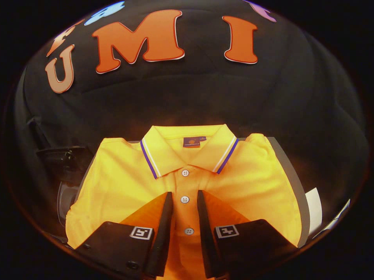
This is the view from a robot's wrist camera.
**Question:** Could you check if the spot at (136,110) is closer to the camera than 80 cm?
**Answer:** Yes

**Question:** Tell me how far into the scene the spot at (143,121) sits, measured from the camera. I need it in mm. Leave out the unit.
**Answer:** 631

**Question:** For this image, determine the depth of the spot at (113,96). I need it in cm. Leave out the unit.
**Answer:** 49.8

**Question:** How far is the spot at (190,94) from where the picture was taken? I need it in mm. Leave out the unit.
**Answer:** 533

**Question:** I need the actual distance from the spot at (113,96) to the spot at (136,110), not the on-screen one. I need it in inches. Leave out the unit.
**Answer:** 5.9

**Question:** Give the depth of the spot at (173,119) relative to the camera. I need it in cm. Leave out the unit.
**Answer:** 63.4

